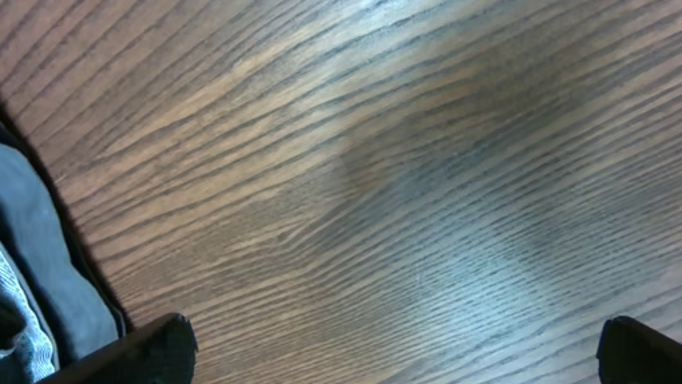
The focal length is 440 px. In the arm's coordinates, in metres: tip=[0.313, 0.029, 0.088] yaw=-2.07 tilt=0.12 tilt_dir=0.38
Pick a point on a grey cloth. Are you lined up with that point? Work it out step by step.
Grey cloth: pixel (12, 201)
Where the gripper would land: (418, 183)
Offset right in the image ≈ -0.204 m
Offset up in the image ≈ -0.019 m
Image right, in the arm's axes = (cos(yaw), sin(yaw)) = (cos(-2.07), sin(-2.07)) = (-0.479, -0.878)
Image up, in the arm's axes = (-sin(yaw), cos(yaw)) = (0.878, -0.479)
Move = offset right · image right + offset up · image up = -0.204 · (-0.479, -0.878) + (-0.019) · (0.878, -0.479) = (0.081, 0.188) m
Goal = tip + move = (0.313, 0.029) + (0.081, 0.188) = (0.394, 0.217) m
Length of the move = √(0.081² + 0.188²) = 0.205 m
Lined up (within 0.02 m)? 0.205 ≥ 0.02, so no
